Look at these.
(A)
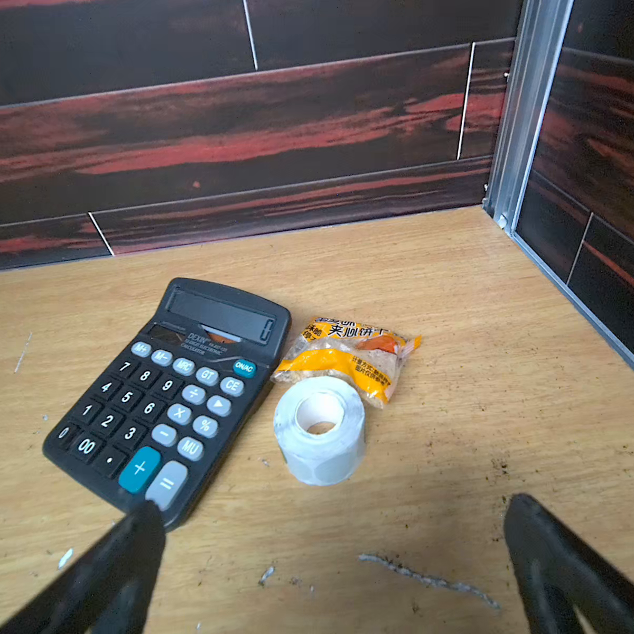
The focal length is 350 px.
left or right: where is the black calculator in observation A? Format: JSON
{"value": "left"}
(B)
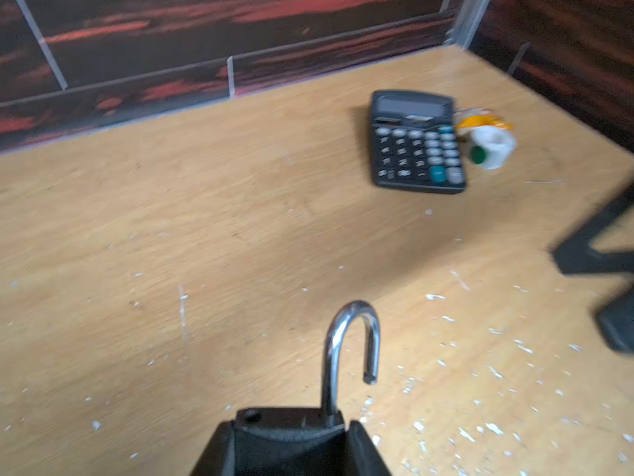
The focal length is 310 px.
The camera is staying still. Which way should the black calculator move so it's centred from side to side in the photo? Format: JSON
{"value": "left"}
